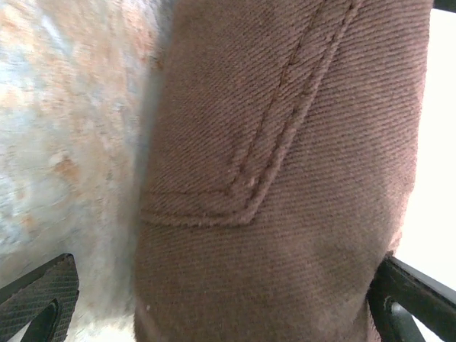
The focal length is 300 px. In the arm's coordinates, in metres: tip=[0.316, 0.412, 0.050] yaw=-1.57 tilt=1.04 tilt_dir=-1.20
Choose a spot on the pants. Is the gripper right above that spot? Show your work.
Pants: pixel (288, 166)
Going straight down, the gripper lands at: (221, 269)
Gap right in the image ≈ -0.003 m
Gap up in the image ≈ 0.035 m
Image right, in the arm's axes = (cos(yaw), sin(yaw)) = (cos(-1.57), sin(-1.57)) = (0.001, -1.000)
Image up, in the arm's axes = (-sin(yaw), cos(yaw)) = (1.000, 0.001)
Move = gap right * image right + gap up * image up = -0.003 * (0.001, -1.000) + 0.035 * (1.000, 0.001) = (0.035, 0.003) m
New position = tip + move = (0.316, 0.412) + (0.035, 0.003) = (0.351, 0.415) m
Length of the move = sqrt(0.035^2 + 0.003^2) = 0.035 m
Lined up (within 0.02 m)? 0.035 >= 0.02, so no
